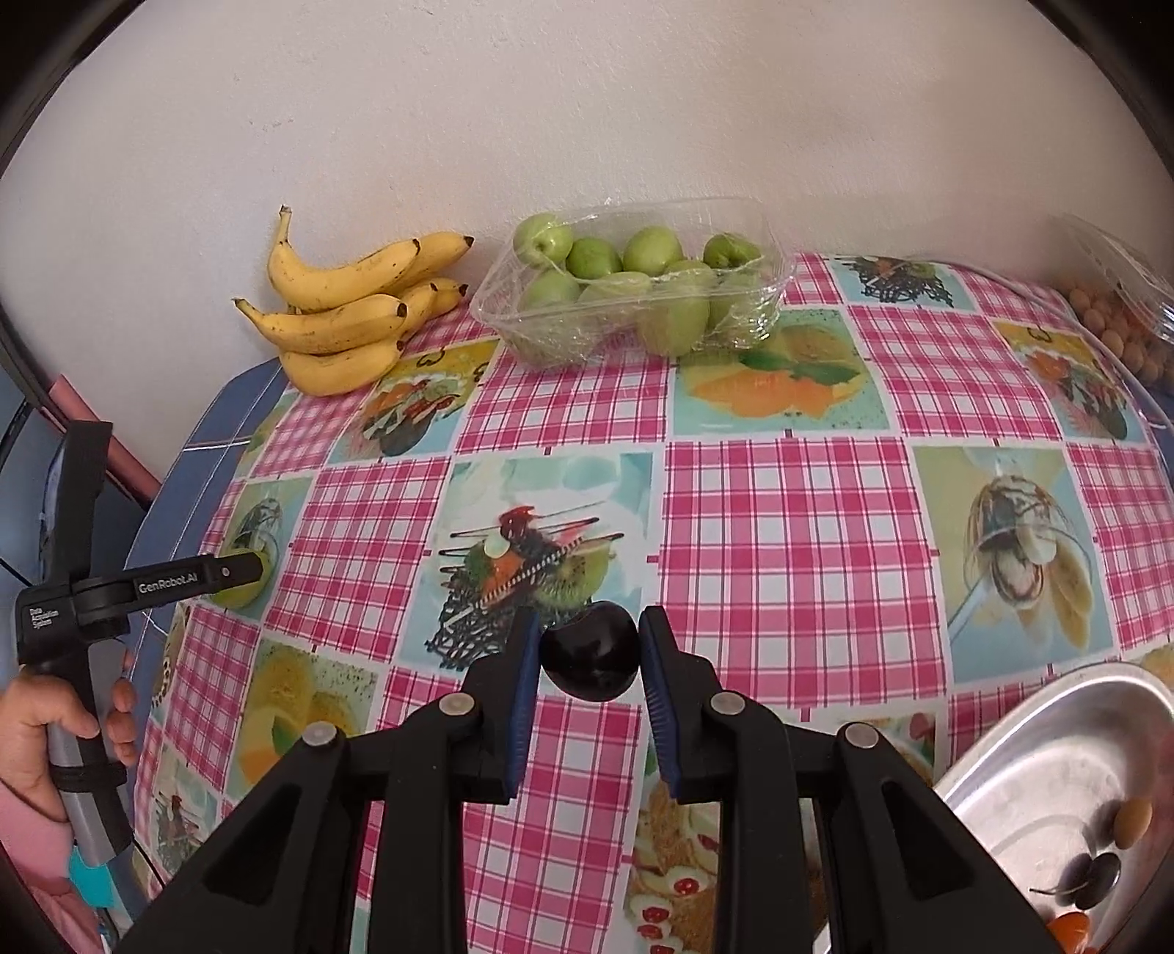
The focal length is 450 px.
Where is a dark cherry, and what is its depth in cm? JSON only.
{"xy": [588, 657], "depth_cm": 10.9}
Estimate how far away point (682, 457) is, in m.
0.208
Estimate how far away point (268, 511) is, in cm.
28.7
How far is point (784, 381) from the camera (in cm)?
21.6
